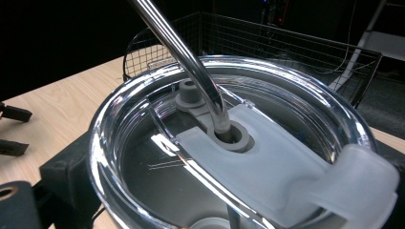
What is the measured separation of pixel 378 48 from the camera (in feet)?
4.940

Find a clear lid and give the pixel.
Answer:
(267, 167)

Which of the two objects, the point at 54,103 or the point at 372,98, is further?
the point at 372,98

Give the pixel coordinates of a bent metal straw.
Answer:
[186, 57]

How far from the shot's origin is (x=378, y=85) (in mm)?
1654

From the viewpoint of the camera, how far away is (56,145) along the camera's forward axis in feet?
1.202

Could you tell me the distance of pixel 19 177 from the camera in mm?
318

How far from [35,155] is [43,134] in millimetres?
49

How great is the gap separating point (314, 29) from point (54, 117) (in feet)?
5.928

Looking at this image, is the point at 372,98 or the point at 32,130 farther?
the point at 372,98

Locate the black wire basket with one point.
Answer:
(286, 43)

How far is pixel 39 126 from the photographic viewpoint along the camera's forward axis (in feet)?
1.333

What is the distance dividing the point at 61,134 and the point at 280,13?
196.0 centimetres

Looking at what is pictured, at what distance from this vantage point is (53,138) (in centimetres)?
37.9

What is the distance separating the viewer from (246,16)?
165.7cm

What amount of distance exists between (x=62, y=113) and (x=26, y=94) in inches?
5.50

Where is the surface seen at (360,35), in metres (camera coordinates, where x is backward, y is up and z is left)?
(-1.639, 0.625, -1.261)

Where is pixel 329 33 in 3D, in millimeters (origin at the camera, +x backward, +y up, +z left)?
(-1522, 595, -945)

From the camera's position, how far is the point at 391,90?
1.599m

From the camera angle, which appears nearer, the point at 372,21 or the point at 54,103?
the point at 54,103
